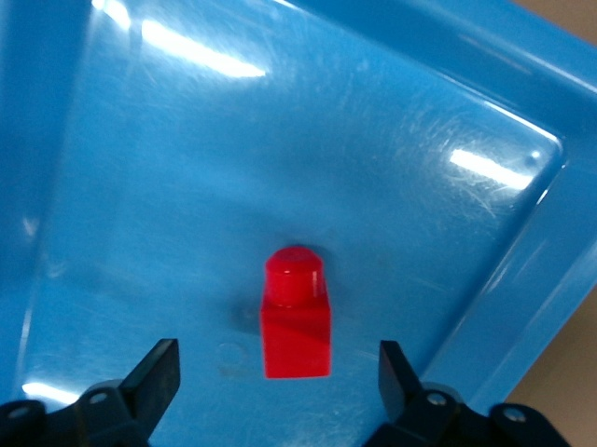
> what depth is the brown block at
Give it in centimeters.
No brown block in view
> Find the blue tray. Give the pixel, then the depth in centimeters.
[168, 168], 16.3 cm
